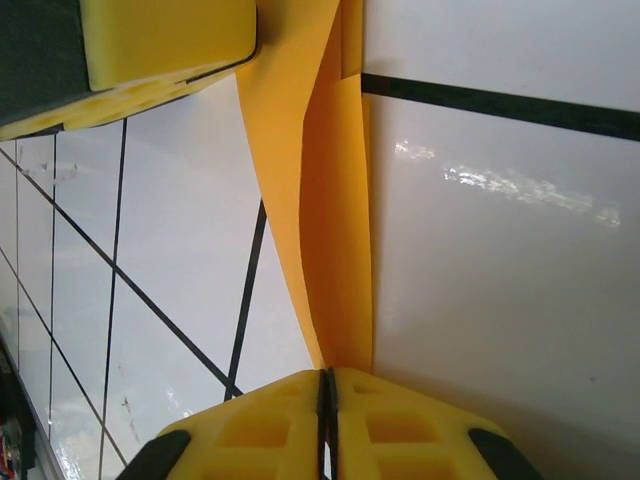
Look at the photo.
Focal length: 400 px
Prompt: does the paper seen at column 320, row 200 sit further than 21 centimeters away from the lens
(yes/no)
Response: No

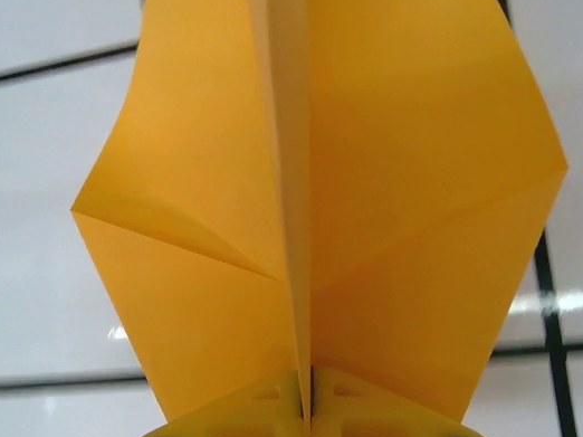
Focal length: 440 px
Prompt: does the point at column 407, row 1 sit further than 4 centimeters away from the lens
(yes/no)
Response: Yes

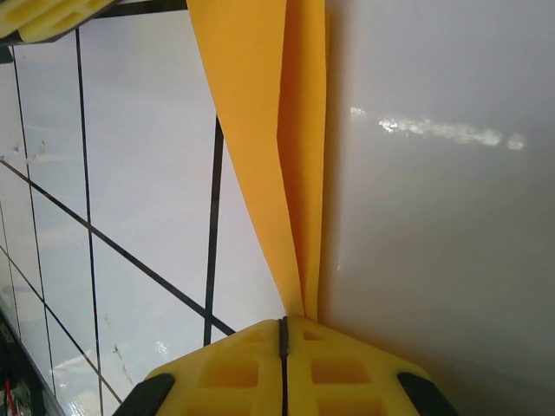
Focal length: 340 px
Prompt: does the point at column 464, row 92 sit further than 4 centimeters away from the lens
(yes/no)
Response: Yes

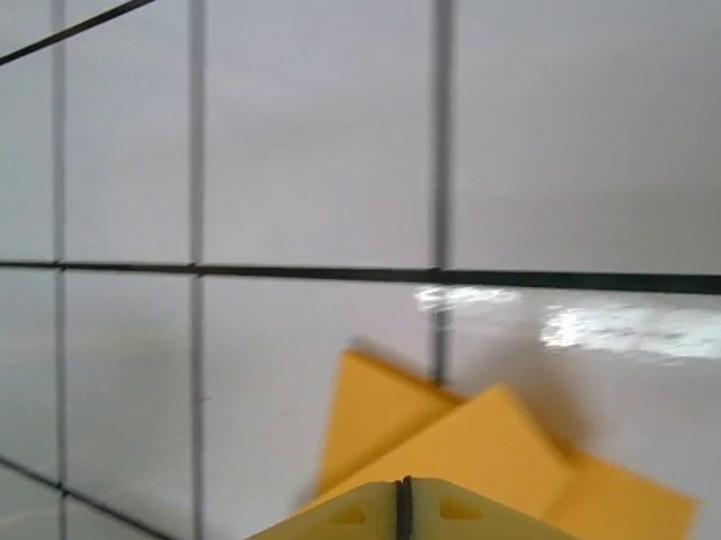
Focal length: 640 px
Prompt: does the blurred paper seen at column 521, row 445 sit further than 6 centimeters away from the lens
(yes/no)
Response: Yes

